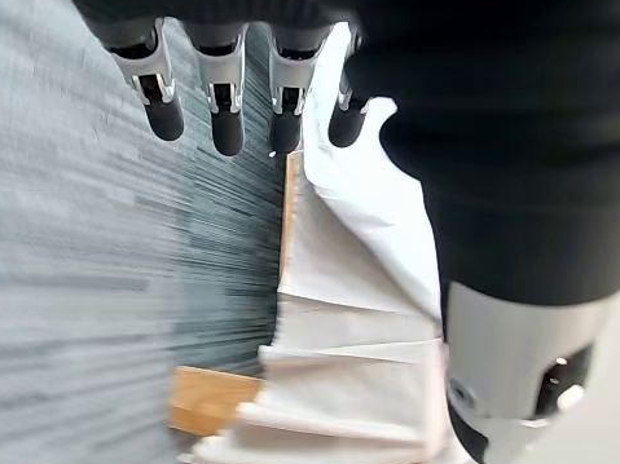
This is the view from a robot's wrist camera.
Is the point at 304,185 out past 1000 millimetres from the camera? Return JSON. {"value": false}
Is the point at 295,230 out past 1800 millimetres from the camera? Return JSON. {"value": false}
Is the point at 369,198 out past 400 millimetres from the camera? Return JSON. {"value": true}
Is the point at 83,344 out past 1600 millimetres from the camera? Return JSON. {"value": false}
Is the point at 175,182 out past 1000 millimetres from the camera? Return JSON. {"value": false}
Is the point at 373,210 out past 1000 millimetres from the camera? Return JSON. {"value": false}
